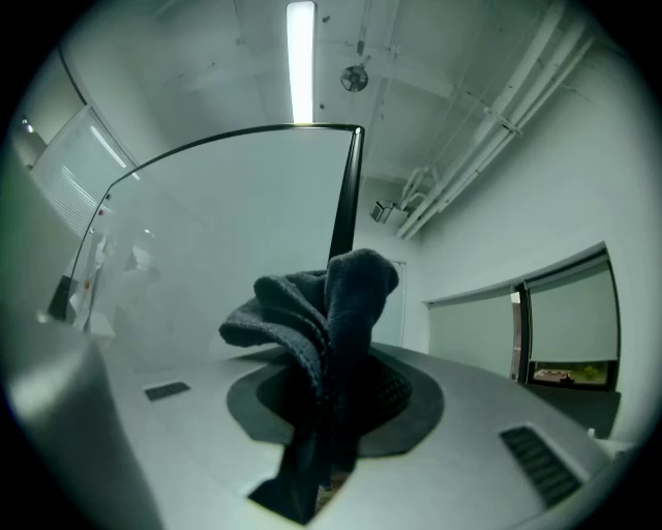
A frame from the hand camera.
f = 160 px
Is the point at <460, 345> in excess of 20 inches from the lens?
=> yes
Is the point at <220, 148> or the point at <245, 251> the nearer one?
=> the point at <245, 251>
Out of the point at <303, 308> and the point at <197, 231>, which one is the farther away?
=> the point at <197, 231>
